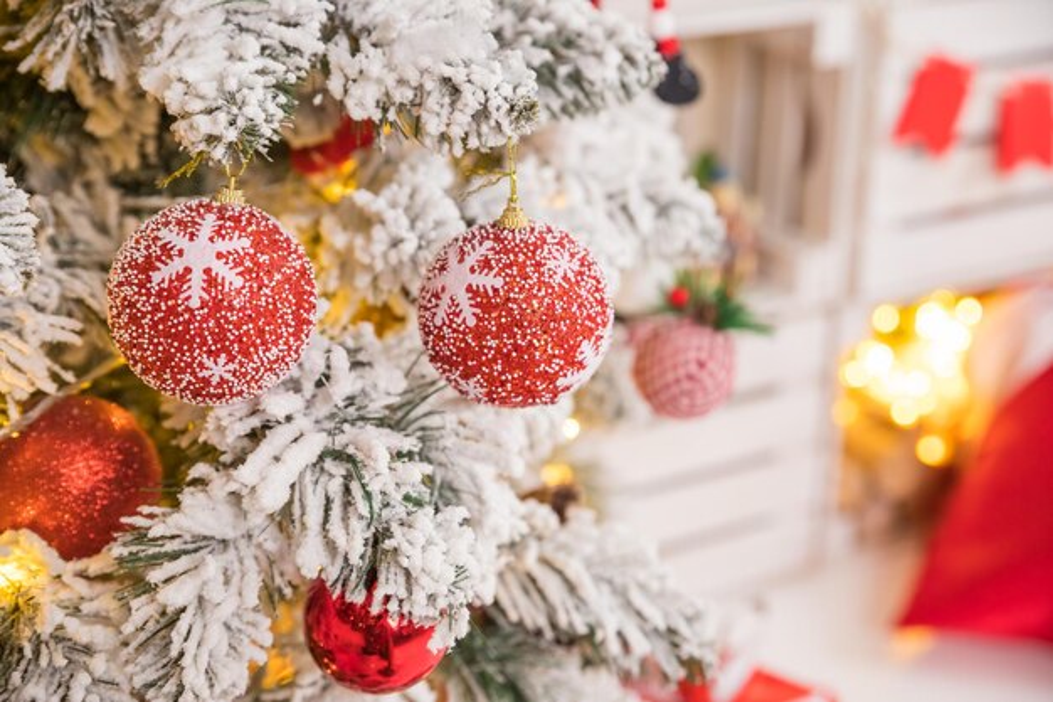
is the red glitter bauble at (211,302) over 0.2 metres wide
Answer yes or no.
=> no
What depth does the camera see the red glitter bauble at (211,302) at?
=> approximately 0.729 metres
